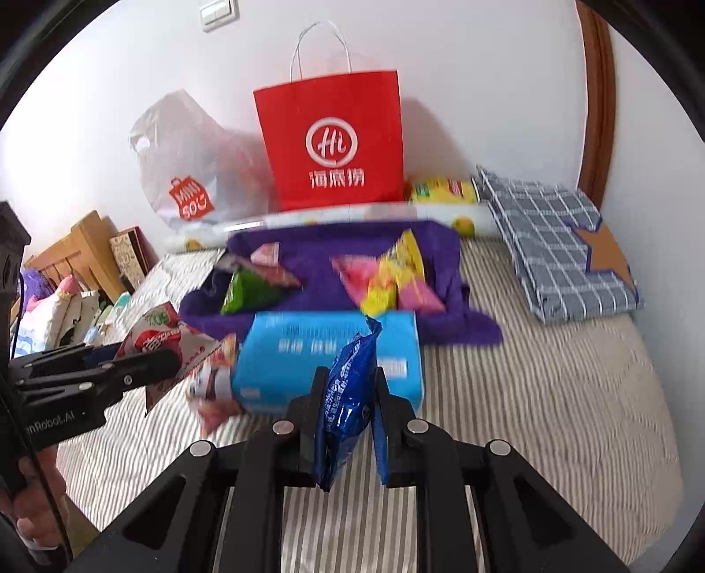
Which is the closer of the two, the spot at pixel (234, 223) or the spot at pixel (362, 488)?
The spot at pixel (362, 488).
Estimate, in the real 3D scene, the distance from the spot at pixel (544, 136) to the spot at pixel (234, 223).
67.0 cm.
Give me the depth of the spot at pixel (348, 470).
19.7 cm.
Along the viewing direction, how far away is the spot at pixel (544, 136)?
38.1 cm.
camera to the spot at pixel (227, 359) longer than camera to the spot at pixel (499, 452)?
Yes.
